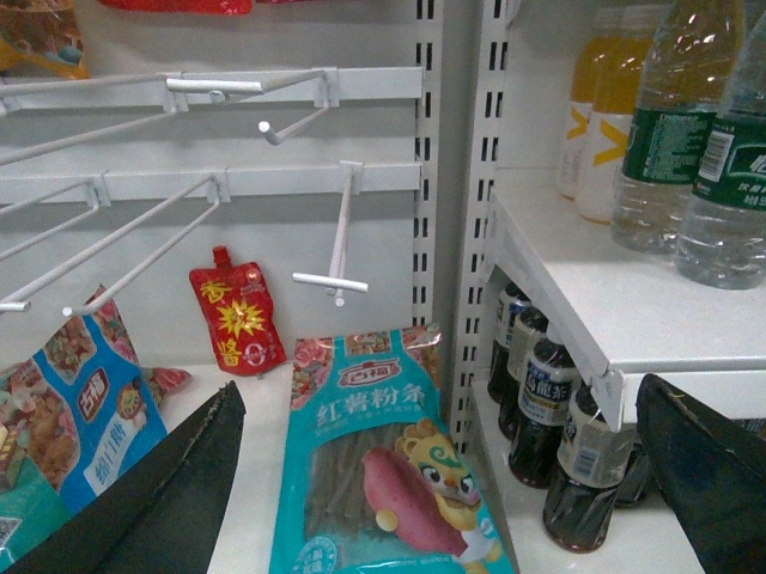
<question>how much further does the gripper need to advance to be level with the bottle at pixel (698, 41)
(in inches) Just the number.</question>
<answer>11.9</answer>
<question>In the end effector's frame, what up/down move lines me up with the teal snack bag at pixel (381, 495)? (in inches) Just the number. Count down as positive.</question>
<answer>11.7</answer>
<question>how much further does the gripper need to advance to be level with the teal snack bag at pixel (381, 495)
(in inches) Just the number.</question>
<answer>8.0</answer>
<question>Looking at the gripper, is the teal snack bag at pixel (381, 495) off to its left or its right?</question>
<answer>left</answer>
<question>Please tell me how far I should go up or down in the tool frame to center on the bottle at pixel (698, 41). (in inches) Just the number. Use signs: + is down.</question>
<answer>-2.3</answer>
